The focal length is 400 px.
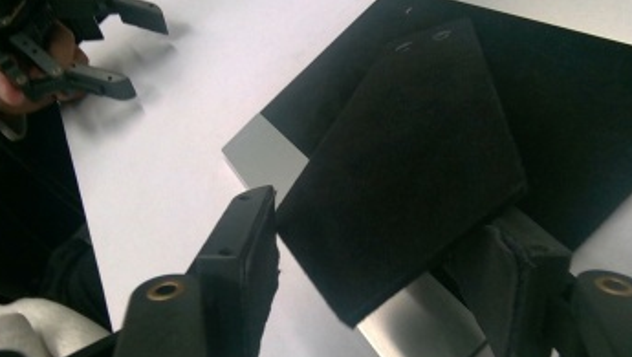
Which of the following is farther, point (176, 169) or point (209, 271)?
point (176, 169)

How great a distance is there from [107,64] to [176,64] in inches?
4.66

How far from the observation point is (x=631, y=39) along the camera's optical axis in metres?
0.138

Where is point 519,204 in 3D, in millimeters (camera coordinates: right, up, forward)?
(66, -8, 127)

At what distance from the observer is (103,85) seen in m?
0.284

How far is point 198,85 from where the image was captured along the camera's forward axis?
0.919ft

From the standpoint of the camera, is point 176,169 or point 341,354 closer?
point 341,354

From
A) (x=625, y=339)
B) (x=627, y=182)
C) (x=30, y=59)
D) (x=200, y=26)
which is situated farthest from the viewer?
(x=200, y=26)

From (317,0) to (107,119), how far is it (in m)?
0.191

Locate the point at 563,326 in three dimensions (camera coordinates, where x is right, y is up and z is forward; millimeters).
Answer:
(41, -24, 63)

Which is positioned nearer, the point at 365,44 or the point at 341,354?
the point at 341,354

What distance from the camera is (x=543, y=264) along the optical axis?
6.4cm

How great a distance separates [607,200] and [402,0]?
5.85 inches

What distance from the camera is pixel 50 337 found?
268 millimetres

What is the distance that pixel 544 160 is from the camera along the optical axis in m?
0.130

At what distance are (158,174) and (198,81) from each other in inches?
3.06

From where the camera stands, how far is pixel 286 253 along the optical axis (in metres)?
0.163

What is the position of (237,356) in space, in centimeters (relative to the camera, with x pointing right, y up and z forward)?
(-1.4, -3.2, 7.1)

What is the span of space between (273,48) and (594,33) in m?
0.175

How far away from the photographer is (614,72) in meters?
0.135

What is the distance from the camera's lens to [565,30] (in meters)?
0.154

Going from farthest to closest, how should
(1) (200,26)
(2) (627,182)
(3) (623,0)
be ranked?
1. (1) (200,26)
2. (3) (623,0)
3. (2) (627,182)

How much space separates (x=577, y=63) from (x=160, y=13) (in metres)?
0.308
